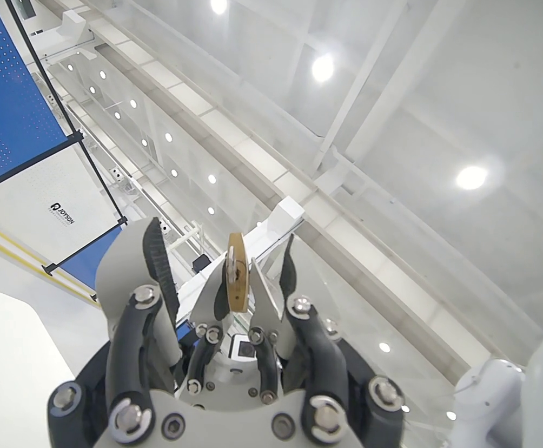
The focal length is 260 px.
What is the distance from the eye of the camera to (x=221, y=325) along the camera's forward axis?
141 mm

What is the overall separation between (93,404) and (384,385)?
0.295ft

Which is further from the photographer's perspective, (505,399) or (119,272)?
(505,399)

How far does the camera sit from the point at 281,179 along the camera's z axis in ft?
17.34

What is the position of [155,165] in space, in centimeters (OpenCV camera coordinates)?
(-322.2, -163.8, 698.3)

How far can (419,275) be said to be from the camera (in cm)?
491.9

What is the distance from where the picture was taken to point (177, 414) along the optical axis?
59 mm

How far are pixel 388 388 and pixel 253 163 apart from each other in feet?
18.09

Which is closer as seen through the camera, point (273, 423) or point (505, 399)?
point (273, 423)

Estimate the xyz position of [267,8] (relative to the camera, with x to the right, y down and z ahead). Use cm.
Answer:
(-4.7, -328.3, 407.4)

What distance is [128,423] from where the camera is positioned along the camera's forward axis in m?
0.05

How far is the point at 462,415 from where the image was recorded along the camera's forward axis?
413 millimetres

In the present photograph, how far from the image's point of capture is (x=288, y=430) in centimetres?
6.1

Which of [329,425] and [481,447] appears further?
[481,447]

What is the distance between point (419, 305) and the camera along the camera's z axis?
469.5cm

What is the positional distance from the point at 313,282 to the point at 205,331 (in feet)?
0.23

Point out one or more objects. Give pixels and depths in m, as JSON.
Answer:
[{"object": "lock", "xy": [236, 282], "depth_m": 0.147}]

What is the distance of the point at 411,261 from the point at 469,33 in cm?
343.4
